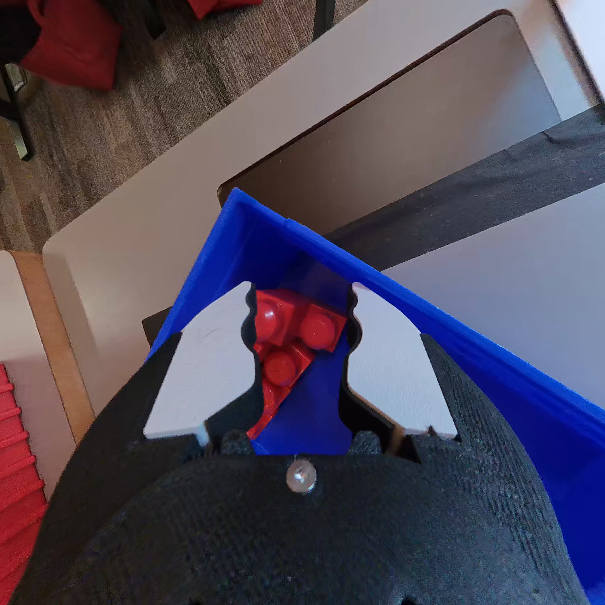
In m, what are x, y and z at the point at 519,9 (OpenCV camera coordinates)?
(0.146, -0.197, 0.171)

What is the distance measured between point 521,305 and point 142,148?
1.530 m

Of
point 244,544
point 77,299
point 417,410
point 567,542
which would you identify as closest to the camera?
point 244,544

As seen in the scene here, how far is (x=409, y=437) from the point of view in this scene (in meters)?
0.061

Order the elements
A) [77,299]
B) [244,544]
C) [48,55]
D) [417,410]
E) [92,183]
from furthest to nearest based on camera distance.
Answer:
[92,183]
[48,55]
[77,299]
[417,410]
[244,544]

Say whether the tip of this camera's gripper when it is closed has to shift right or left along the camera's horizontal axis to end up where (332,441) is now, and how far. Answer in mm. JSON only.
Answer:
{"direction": "right", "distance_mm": 28}

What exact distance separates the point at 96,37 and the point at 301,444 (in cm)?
174.8

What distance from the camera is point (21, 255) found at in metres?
0.318

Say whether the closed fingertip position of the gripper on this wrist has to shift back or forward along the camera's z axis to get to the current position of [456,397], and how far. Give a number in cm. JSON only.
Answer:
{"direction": "back", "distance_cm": 7.5}

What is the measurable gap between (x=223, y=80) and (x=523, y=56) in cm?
123.7

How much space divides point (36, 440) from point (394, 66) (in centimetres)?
55.5

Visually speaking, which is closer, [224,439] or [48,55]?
[224,439]

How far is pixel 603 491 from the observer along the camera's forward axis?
163 mm

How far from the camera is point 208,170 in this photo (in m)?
0.251

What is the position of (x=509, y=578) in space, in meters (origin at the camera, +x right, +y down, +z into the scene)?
(0.032, 0.042, 0.039)

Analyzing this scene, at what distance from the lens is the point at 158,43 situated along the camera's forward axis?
112.3 cm

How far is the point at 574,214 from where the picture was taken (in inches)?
6.69

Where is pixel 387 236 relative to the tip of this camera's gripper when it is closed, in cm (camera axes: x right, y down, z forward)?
(7.0, -4.5, 6.2)

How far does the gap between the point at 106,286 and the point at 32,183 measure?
1.840 m

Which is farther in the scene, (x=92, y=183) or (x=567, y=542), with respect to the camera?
(x=92, y=183)

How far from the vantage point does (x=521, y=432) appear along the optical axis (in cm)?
18.7

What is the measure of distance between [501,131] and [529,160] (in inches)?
1.10

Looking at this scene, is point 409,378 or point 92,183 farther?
point 92,183

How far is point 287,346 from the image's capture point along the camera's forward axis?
206 millimetres

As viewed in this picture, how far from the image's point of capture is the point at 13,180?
1.488 metres

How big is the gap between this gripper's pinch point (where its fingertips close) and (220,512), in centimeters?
11.1

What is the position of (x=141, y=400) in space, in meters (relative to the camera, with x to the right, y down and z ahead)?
(-0.043, 0.026, 0.068)
